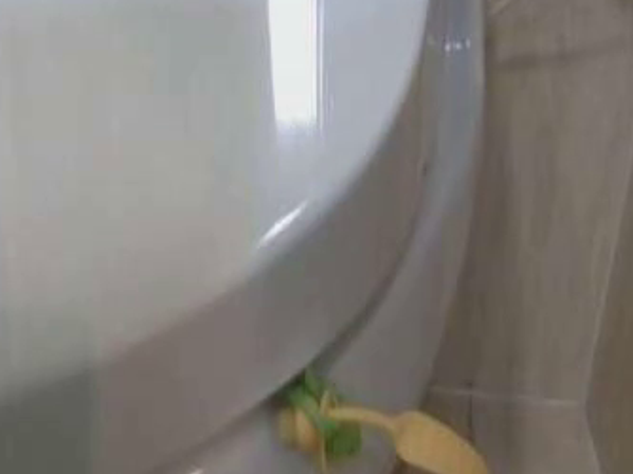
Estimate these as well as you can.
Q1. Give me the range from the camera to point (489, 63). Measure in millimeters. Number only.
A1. 822

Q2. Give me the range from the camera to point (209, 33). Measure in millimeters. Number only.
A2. 328

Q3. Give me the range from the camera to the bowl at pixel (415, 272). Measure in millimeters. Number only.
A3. 350

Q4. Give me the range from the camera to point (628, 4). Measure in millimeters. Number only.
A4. 758

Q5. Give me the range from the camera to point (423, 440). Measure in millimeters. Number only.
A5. 245

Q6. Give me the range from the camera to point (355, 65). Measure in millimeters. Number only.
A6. 307

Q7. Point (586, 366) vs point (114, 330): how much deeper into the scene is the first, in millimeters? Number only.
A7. 672

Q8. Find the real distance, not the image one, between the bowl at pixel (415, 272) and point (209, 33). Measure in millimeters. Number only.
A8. 142

